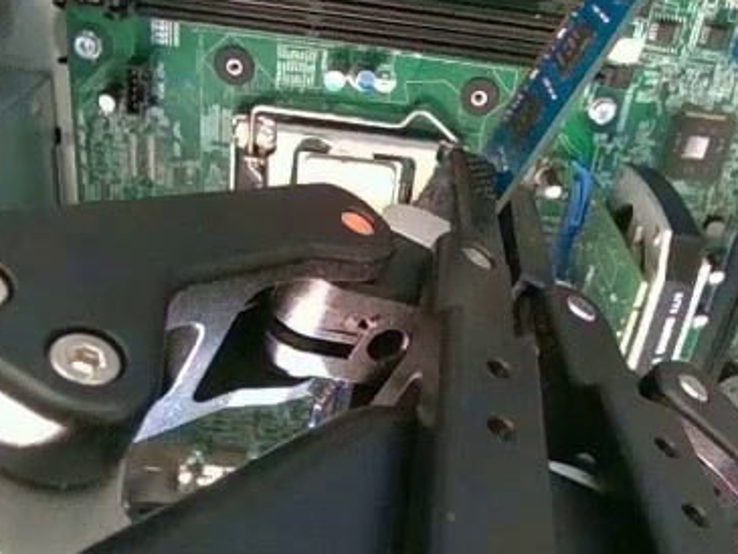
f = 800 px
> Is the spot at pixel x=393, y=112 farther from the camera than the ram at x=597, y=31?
yes
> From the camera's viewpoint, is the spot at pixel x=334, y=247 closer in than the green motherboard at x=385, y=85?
yes
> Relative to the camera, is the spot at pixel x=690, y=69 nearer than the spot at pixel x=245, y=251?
no
